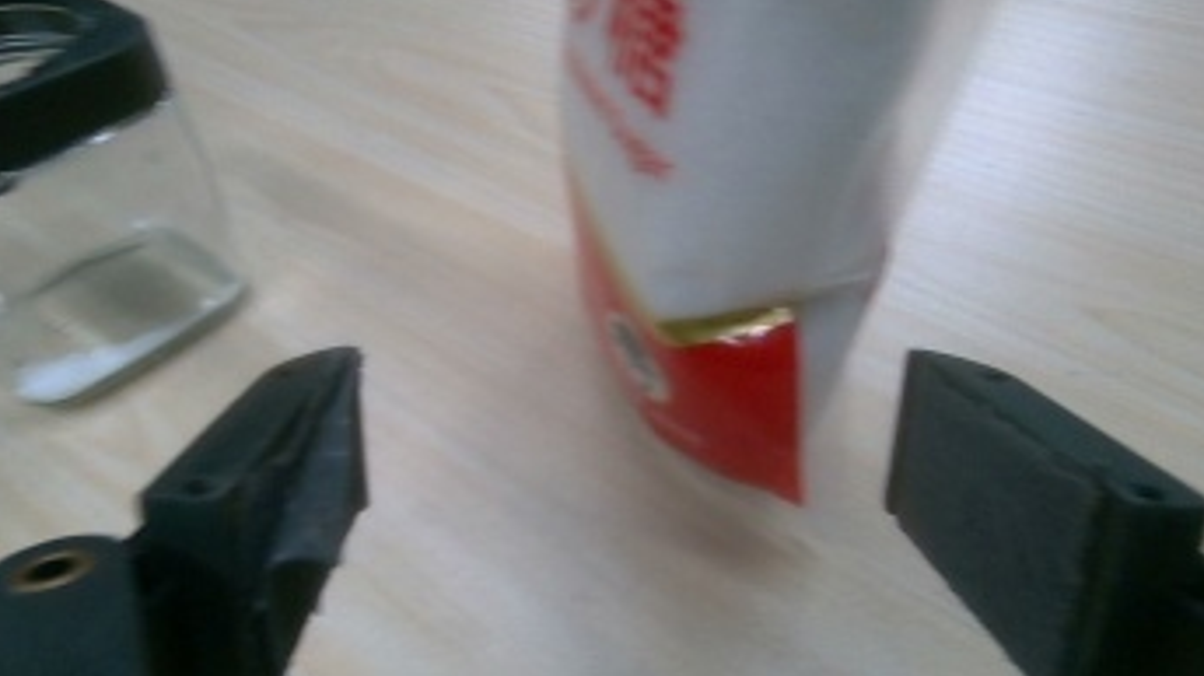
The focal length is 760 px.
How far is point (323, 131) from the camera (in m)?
0.304
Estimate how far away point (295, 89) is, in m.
0.332
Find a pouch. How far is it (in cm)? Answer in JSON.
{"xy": [726, 183], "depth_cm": 11.3}
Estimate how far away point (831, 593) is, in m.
0.159
